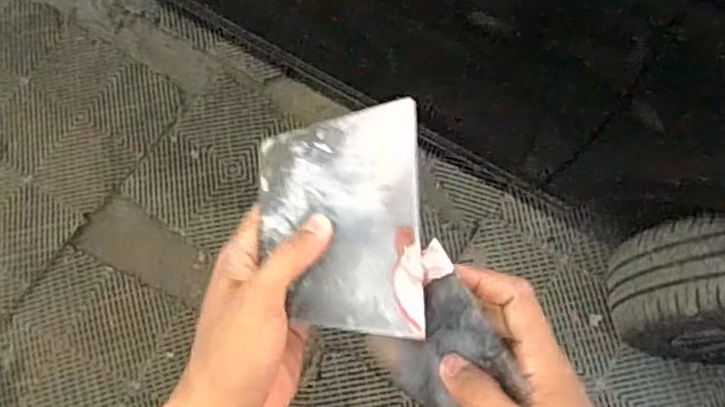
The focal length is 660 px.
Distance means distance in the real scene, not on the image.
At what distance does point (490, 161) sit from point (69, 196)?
1046 mm

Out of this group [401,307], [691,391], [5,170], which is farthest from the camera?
[5,170]

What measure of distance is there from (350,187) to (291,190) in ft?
0.13

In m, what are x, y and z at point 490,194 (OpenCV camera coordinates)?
(0.309, -0.022, 1.601)

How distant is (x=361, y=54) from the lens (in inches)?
68.74

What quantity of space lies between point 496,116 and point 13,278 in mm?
1224

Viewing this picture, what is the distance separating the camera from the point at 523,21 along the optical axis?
1.52 m

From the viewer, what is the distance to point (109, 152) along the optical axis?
169.5 cm

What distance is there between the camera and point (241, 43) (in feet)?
5.74

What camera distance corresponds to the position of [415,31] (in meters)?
1.69

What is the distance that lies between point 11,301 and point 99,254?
8.65 inches

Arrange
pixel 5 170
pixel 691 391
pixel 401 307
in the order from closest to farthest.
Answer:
pixel 401 307 → pixel 691 391 → pixel 5 170

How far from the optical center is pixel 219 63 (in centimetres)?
174.6

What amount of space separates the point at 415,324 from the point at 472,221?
1.23 m

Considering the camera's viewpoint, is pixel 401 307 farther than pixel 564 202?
No

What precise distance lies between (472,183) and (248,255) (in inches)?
50.17

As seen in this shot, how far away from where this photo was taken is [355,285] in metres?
0.39

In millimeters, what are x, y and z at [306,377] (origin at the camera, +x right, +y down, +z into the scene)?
(-124, 389, 1475)

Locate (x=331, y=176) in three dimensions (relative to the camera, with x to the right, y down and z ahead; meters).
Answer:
(-0.020, -0.017, 0.414)

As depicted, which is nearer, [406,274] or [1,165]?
[406,274]

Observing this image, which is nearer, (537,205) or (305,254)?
(305,254)

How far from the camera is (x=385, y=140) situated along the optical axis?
1.354ft

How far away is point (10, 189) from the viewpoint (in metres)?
1.66
